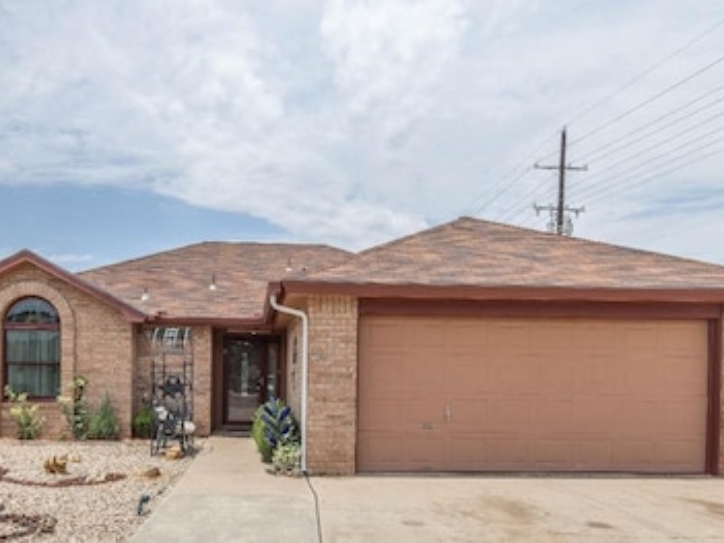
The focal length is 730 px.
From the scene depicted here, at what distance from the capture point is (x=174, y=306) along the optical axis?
612 inches

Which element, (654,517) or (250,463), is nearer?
(654,517)

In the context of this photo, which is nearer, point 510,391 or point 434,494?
point 434,494

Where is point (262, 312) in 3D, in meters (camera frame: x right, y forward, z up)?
(-2.05, 15.01, -0.85)

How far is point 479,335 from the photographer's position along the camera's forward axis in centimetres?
1028

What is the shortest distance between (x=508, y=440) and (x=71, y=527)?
581cm

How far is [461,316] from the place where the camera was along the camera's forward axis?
10.2m

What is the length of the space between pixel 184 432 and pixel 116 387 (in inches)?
96.5

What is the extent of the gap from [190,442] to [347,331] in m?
4.44

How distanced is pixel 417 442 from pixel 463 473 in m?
0.73

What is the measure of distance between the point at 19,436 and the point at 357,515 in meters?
9.23

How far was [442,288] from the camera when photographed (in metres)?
9.77

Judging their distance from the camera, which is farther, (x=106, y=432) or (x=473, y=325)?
(x=106, y=432)

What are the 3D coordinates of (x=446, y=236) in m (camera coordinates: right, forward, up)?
(1.37, 12.07, 0.57)

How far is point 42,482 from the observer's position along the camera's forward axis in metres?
9.34

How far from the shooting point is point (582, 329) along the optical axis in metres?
10.4

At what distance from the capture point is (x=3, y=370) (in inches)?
551

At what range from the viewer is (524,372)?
33.8 ft

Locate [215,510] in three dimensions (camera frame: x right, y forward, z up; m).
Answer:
(-1.49, 7.36, -2.42)

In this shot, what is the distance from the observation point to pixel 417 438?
33.1 ft

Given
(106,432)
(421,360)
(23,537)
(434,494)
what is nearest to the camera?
(23,537)

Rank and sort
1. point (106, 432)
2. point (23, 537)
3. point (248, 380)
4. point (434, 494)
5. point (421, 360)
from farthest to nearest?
point (248, 380) > point (106, 432) > point (421, 360) > point (434, 494) > point (23, 537)

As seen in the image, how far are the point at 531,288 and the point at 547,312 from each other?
631 mm
